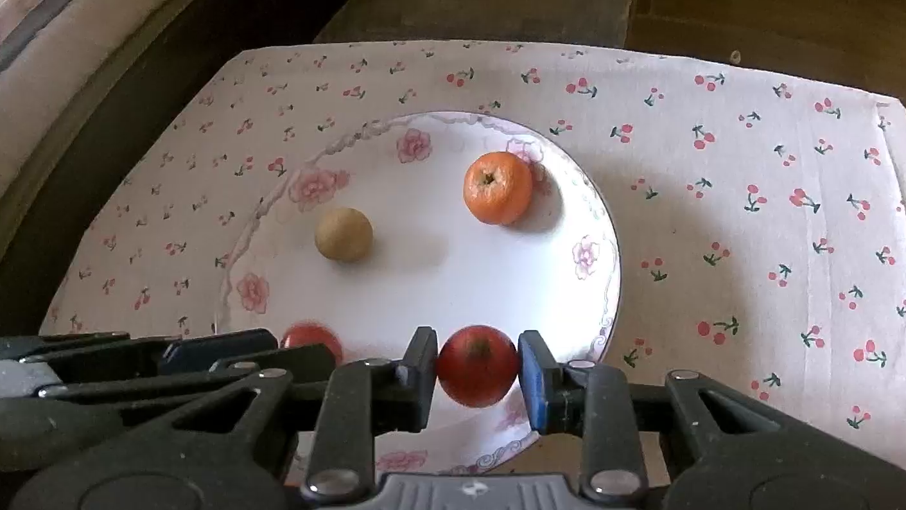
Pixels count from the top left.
- In image coordinates, is the tan round fruit located at column 342, row 230 located right or left of the round red tomato located at column 478, row 361?
= left
- depth check: moving the round red tomato located at column 478, row 361 to the white plate located at column 445, row 271, does it go closer to the camera or farther from it?
= farther
- If the white plate located at column 445, row 271 had to go to where the tan round fruit located at column 342, row 230 is, what would the move be in the camera's left/right, up/down and forward/back directions? Measure in millimetres.
= left by 51; up by 19; forward by 0
- Moving the round red tomato located at column 478, row 361 toward the tan round fruit located at column 342, row 230: up or down, as seen in the picture?
= up
- The gripper's maximum opening is 53mm. Is the round red tomato located at column 478, row 361 too wide to go between the fingers?
= No.
